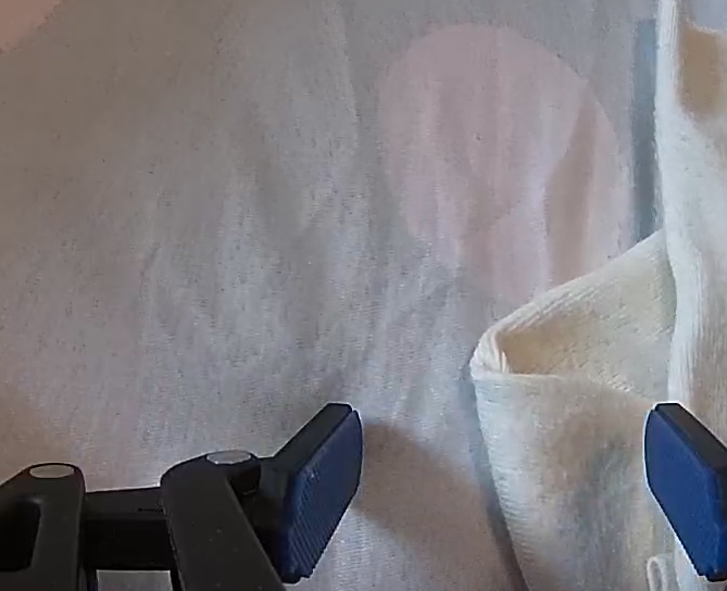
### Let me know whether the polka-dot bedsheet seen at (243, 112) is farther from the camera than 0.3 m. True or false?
False

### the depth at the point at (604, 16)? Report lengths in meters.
0.218

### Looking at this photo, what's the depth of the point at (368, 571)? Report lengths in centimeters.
15.7

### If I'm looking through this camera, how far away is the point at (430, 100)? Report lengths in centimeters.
19.3

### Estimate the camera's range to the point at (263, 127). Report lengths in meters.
0.179

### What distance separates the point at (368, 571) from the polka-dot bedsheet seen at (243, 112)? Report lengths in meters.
0.102

